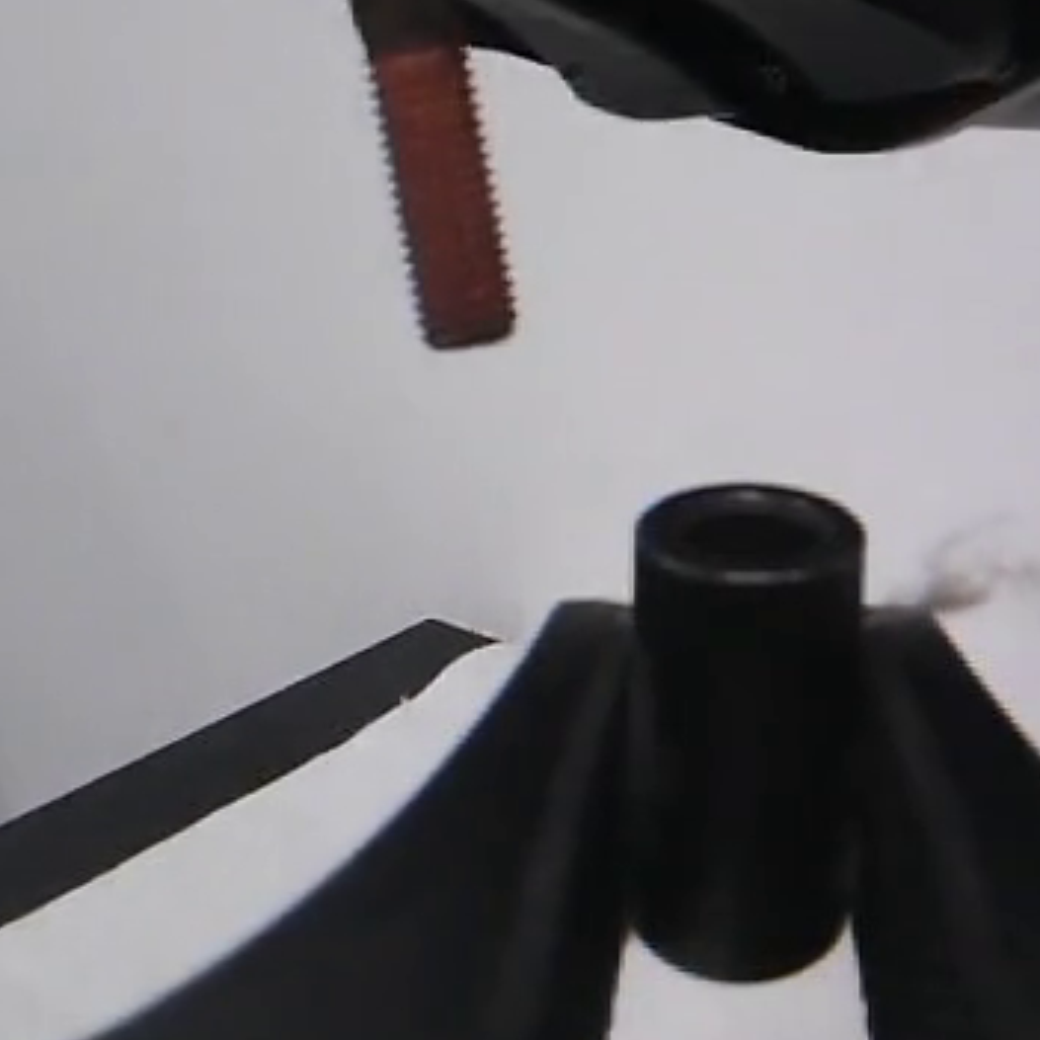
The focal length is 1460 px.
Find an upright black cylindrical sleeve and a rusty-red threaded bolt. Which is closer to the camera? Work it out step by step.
Upright black cylindrical sleeve: at (751, 831), depth ≈ 10.5 cm
Rusty-red threaded bolt: at (440, 191), depth ≈ 13.0 cm
Comparison: 10.5 < 13.0
Closer to the camera: upright black cylindrical sleeve
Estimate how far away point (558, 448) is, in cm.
83.4
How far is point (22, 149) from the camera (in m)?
0.962
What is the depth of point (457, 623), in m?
0.903
